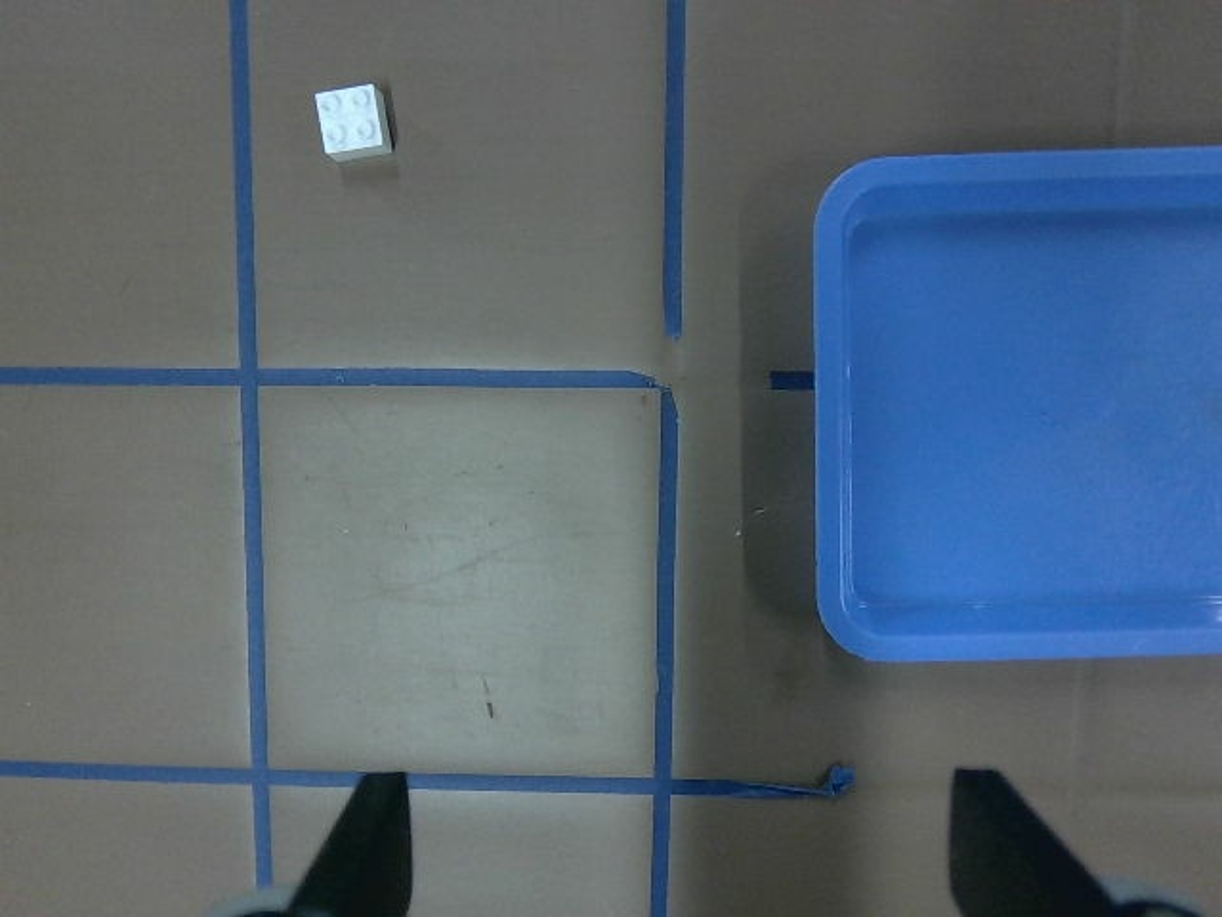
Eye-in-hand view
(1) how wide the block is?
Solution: 1.4 in
